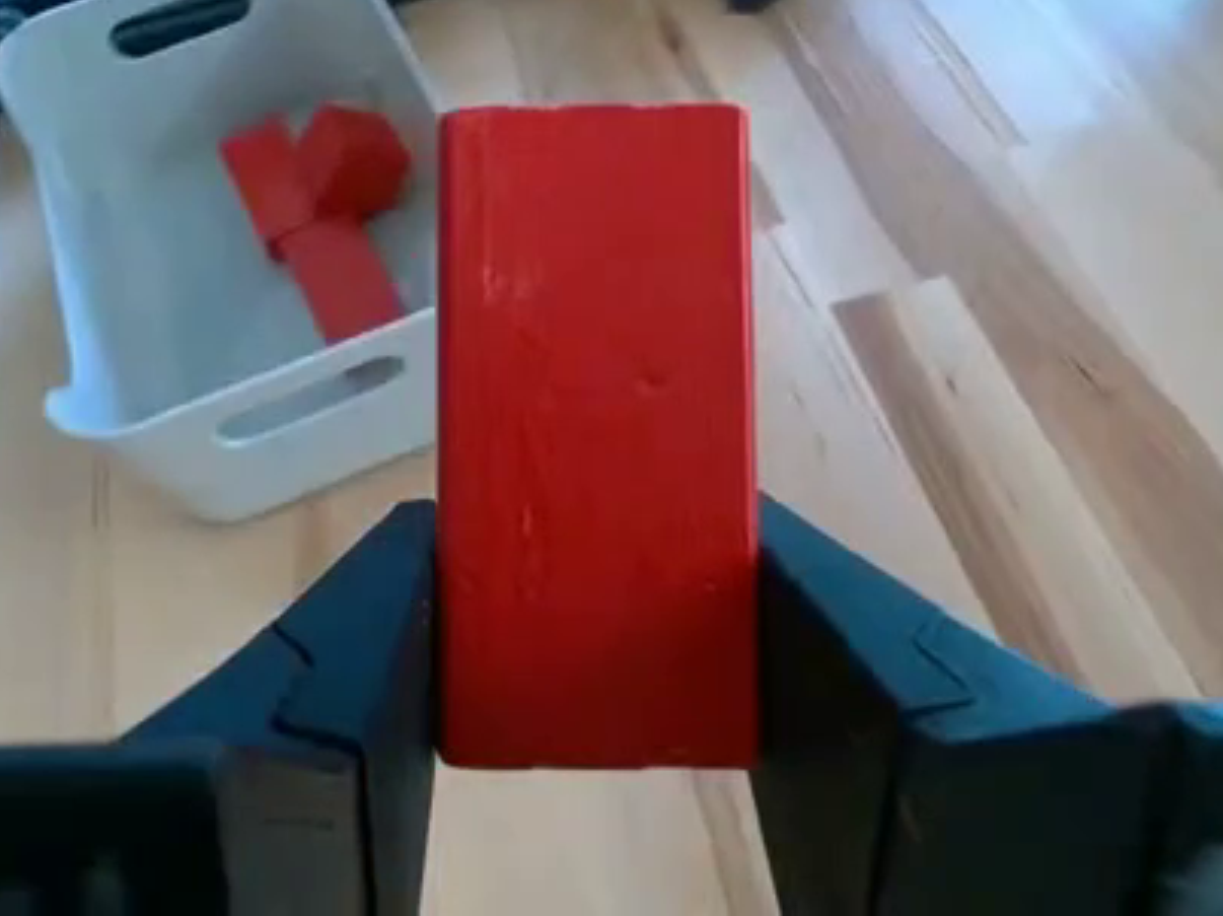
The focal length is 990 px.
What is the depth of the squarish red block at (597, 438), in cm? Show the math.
Actual size: about 6.1 cm
Opposite edges: (597, 108), (597, 765)
Size in pixels = 765 - 108 = 657 px
Distance = focal length * actual size / size in pixels = 990 * 6.1 / 657 = 9.2 cm
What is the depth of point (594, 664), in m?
0.09
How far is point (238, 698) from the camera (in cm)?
6.4
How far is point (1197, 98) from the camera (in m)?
0.38
